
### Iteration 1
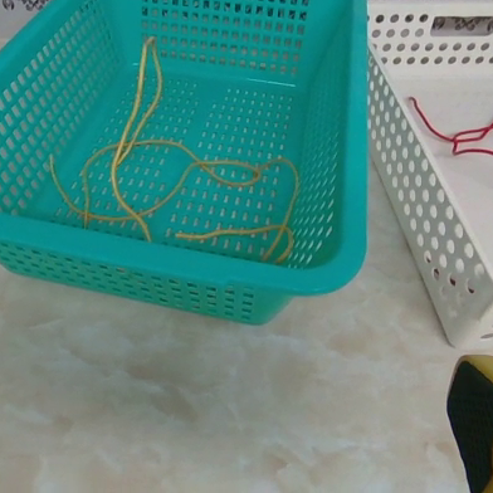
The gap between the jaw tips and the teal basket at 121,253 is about 15 cm.

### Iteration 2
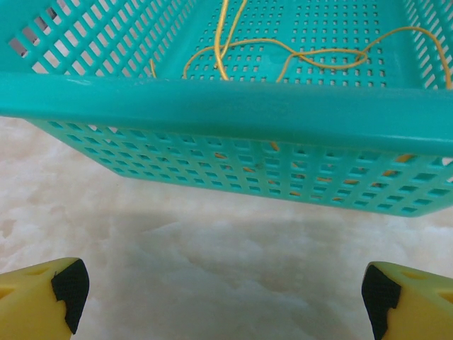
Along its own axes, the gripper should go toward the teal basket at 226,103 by 0 cm to the right and 6 cm up.
